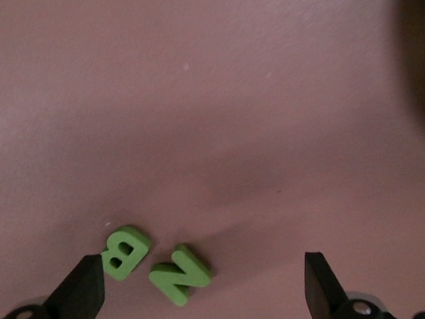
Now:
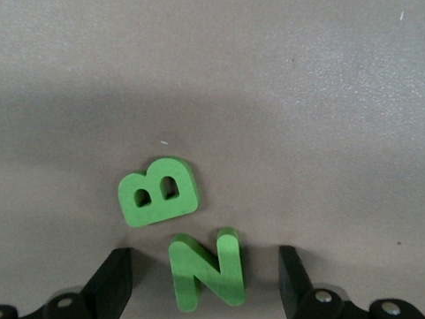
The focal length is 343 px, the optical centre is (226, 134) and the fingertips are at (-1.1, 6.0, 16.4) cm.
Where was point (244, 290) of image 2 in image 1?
[207, 272]
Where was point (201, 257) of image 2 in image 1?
[170, 271]
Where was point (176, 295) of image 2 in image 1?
[171, 300]
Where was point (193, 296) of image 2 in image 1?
[181, 294]
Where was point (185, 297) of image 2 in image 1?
[176, 297]
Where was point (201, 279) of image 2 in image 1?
[178, 283]
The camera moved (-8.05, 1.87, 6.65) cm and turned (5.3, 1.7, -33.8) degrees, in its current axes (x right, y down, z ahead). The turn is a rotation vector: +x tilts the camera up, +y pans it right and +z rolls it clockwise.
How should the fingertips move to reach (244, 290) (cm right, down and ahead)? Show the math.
Match in image 1: (207, 272)
Lens distortion: small
Corrected for the turn = (207, 272) rotated by (-5.3, -1.7, 33.8) degrees = (110, 270)
Parallax in x = 110 - 244 = -134 px
Pixels from centre = 110 - 226 = -116 px
Depth = (focal length × move right - pixels from centre × move ahead) / parallax = (343 × (-8.05) - (-116) × 6.65) / (-134) = (-2761.15 - (-771.4)) / (-134) = -1989.75 / (-134) = 14.8 cm
Right of the camera = (x - centre x) × depth / focal length = (244 - 226) × 14.8 / 343 = 0.8 cm
Down from the camera = (y - centre y) × depth / focal length = (290 - 134) × 14.8 / 343 = 6.7 cm
Offset = (right, down, depth) - fingertips = (0.8, 6.7, 14.8) - (-1.1, 6.0, 16.4) = (1.9, 0.7, -1.6) cm
Is that point where the fingertips would close? yes
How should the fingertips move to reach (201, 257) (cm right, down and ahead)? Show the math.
Match in image 1: (170, 271)
Lens distortion: small
Corrected for the turn = (170, 271) rotated by (-5.3, -1.7, 33.8) degrees = (79, 248)
Parallax in x = 79 - 201 = -122 px
Pixels from centre = 79 - 226 = -147 px
Depth = (focal length × move right - pixels from centre × move ahead) / parallax = (343 × (-8.05) - (-147) × 6.65) / (-122) = (-2761.15 - (-977.55)) / (-122) = -1783.6 / (-122) = 14.6 cm
Right of the camera = (x - centre x) × depth / focal length = (201 - 226) × 14.6 / 343 = -1.1 cm
Down from the camera = (y - centre y) × depth / focal length = (257 - 134) × 14.6 / 343 = 5.2 cm
Offset = (right, down, depth) - fingertips = (-1.1, 5.2, 14.6) - (-1.1, 6.0, 16.4) = (0.0, -0.8, -1.8) cm
Is that point where the fingertips would close? yes
